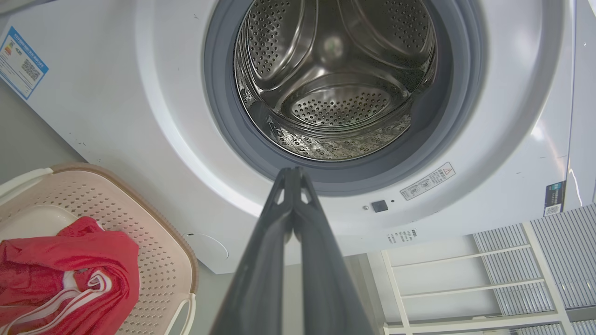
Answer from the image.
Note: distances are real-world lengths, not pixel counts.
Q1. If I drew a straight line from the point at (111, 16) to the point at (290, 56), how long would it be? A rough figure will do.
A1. About 45 cm, straight-line.

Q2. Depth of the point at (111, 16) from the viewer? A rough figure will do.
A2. Its depth is about 26 cm.

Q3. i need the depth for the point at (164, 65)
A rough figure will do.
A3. About 30 cm.

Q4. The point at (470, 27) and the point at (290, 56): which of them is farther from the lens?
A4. Probably the point at (290, 56).

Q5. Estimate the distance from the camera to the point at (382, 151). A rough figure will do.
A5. Somewhere near 38 cm.

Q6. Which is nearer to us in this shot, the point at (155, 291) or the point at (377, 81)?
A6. The point at (155, 291) sits closer.

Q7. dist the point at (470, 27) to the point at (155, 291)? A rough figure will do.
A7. About 62 cm apart.

